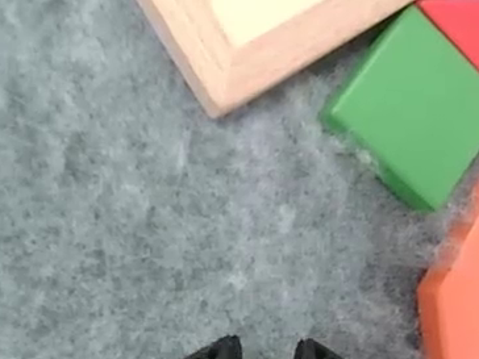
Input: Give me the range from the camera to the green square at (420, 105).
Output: About 13.3 centimeters.
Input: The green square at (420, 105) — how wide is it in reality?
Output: About 3.5 centimeters.
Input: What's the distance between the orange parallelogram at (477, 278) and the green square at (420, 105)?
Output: About 4.2 centimeters.
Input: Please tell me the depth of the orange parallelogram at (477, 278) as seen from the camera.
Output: About 14.1 centimeters.
